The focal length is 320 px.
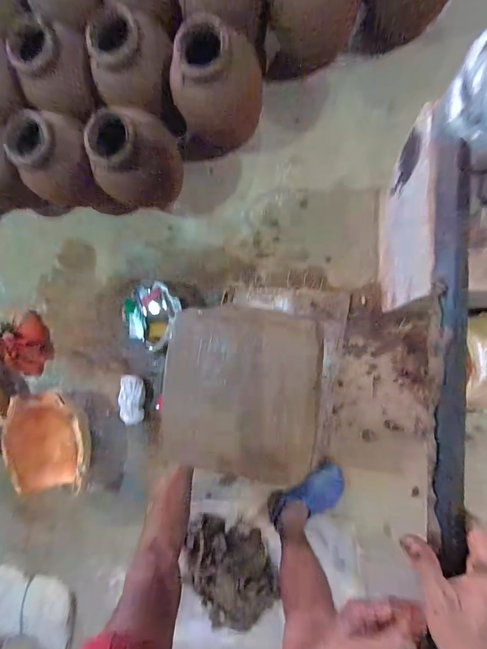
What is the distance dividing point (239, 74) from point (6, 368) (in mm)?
1248

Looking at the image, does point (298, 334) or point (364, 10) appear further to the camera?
point (364, 10)

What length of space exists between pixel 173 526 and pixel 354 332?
0.70 meters

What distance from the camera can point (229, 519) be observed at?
3.289 feet

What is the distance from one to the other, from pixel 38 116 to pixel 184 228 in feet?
1.55

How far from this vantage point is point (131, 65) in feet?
2.73

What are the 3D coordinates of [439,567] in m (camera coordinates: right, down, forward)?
(0.192, 0.237, 0.311)

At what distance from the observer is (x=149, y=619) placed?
53.4cm

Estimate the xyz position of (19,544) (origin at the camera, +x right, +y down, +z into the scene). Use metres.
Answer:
(-0.826, 0.811, 1.184)

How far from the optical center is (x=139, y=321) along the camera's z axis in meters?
1.09

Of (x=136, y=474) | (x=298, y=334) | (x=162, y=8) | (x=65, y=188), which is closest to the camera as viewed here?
(x=298, y=334)

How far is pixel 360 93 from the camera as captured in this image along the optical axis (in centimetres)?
93.5

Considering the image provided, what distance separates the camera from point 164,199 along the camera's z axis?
1033mm

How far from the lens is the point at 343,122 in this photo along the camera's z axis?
3.185 feet

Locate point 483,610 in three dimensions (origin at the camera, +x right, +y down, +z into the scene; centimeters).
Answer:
(21.3, 25.3, 28.2)

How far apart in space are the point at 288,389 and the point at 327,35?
1.01 metres

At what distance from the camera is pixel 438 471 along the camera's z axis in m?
0.33

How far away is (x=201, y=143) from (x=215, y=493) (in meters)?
1.12

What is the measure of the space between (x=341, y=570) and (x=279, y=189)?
1.16 meters

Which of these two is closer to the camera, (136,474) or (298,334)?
(298,334)

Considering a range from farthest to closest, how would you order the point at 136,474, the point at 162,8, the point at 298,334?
the point at 136,474, the point at 162,8, the point at 298,334

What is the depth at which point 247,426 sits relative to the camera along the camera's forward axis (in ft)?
2.34

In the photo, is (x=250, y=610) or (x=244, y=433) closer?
(x=244, y=433)
